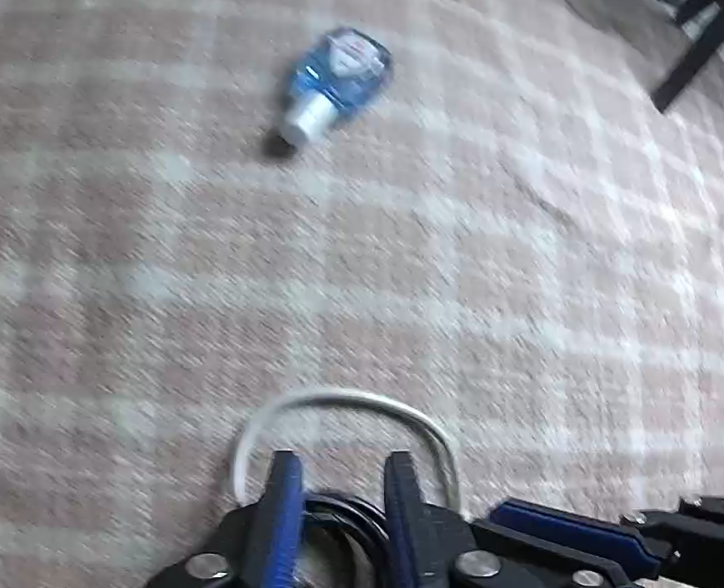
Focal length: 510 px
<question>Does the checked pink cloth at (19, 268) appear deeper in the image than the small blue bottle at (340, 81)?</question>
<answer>No.</answer>
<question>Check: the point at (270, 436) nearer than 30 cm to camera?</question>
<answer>Yes.</answer>
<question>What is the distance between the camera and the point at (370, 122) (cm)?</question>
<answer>17.6 cm.</answer>
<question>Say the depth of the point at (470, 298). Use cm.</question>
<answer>17.0 cm.</answer>
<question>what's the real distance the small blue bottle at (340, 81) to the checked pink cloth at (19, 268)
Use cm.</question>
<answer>11.6 cm.</answer>
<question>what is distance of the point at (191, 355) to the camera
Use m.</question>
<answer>0.135 m.</answer>
